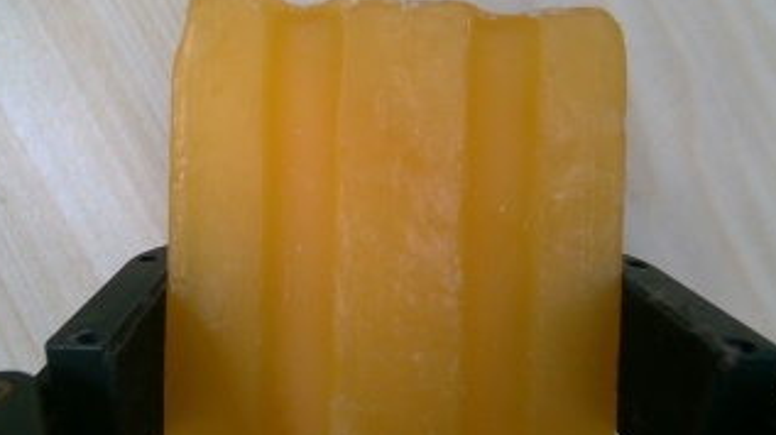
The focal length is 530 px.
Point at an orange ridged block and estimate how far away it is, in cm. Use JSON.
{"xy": [397, 260], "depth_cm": 7.6}
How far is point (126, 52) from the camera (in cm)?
13.6
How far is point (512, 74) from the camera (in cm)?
7.8
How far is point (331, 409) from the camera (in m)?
0.08
